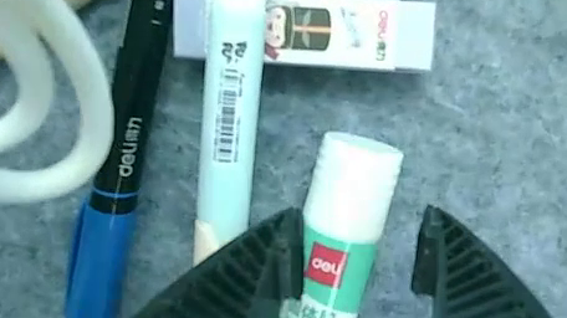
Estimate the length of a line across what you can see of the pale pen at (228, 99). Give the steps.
Actual span: about 1.2 cm
Endpoints: (203, 98), (259, 102)
Span in pixels = sqrt((259 - 203)^2 + (102 - 98)^2) = 56 px
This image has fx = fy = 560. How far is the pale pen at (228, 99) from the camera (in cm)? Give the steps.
Distance from the camera = focal length * actual span / span in pixels = 560 * 1.2 / 56 = 12.0 cm
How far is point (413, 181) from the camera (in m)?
0.144
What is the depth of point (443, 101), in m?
0.141
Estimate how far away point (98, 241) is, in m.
0.138
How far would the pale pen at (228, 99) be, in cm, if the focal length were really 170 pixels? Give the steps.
Distance from the camera = focal length * actual span / span in pixels = 170 * 1.2 / 56 = 3.6 cm
